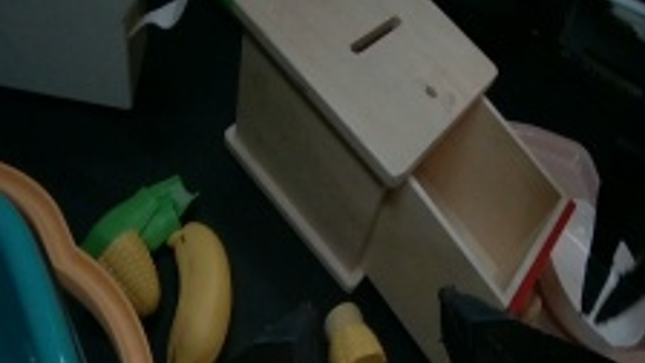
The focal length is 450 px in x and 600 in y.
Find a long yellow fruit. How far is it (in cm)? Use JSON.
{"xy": [200, 324], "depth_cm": 27.4}
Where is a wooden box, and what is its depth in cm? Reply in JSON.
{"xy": [364, 113], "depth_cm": 27.9}
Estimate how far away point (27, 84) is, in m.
0.324
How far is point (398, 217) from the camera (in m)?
0.298
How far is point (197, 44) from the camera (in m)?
0.403
